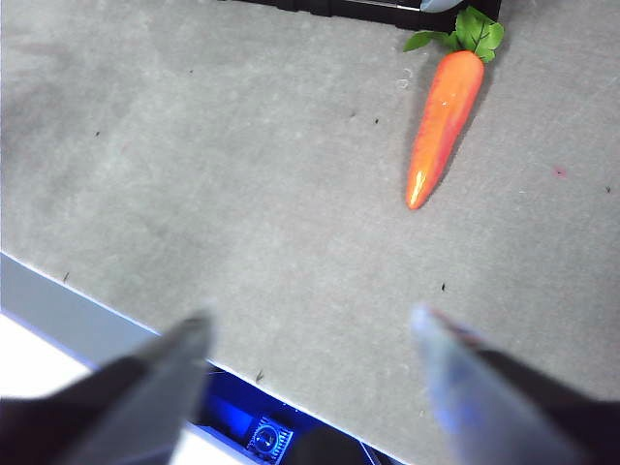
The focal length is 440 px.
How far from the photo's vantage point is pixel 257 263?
381 mm

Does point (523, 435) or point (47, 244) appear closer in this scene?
point (523, 435)

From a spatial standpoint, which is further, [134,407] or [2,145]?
[2,145]

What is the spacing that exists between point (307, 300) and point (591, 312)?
0.686 feet

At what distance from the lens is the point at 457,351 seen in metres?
0.101

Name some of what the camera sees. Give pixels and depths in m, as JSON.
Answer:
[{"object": "carrot", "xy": [445, 127], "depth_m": 0.355}]

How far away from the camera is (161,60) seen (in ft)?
1.592

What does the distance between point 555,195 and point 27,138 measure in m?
0.538

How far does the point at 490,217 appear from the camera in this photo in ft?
1.152

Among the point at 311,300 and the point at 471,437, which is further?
the point at 311,300

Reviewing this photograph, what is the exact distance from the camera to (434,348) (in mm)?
116

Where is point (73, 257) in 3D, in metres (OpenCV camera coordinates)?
(-0.235, 0.025, 0.423)

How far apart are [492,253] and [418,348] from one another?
3.70 inches

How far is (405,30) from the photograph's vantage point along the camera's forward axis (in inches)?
16.95

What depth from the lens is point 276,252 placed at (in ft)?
1.250

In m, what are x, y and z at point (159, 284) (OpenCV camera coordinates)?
(-0.143, 0.048, 0.394)

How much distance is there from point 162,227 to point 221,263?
0.240 ft

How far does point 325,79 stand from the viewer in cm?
43.0
